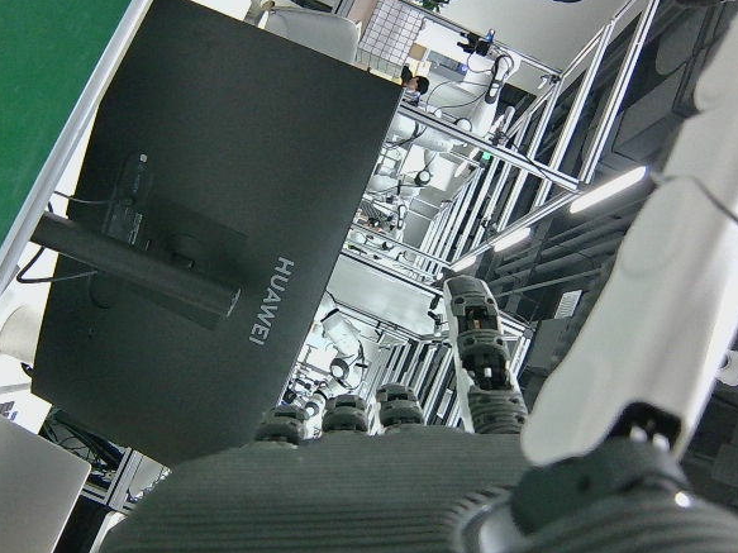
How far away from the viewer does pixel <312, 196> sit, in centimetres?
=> 62.6 cm
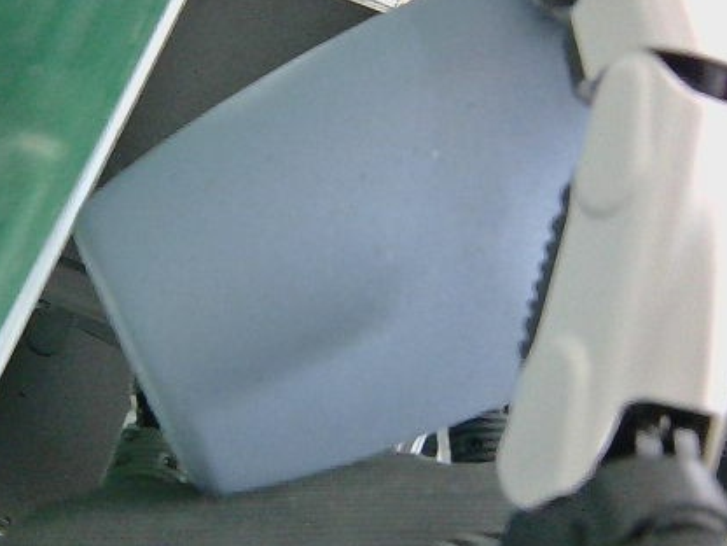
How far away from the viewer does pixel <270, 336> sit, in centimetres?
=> 11.3 cm
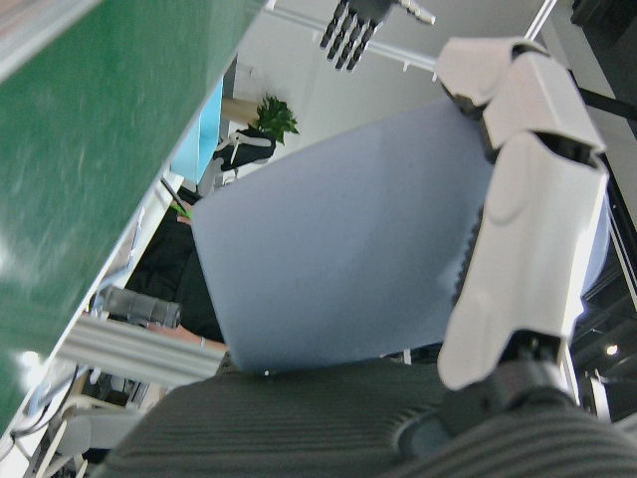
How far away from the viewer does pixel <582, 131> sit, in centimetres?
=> 18.6 cm
